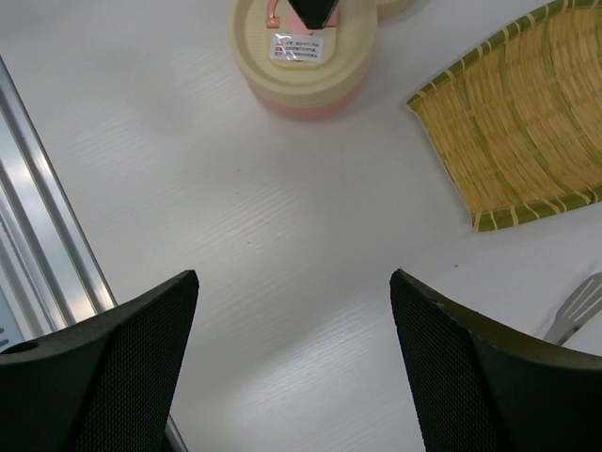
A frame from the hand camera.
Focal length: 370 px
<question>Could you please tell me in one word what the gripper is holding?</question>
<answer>Nothing</answer>
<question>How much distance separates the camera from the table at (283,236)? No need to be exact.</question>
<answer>0.34 m</answer>
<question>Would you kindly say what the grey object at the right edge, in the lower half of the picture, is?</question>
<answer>It is a fork, partly cut off by the edge of the picture.</answer>
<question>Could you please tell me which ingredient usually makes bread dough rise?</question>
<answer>Yeast</answer>
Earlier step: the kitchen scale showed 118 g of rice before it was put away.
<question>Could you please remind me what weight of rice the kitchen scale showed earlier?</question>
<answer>The kitchen scale showed 118 g of rice.</answer>
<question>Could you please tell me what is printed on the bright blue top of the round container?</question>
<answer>Its top is cream, not blue.</answer>
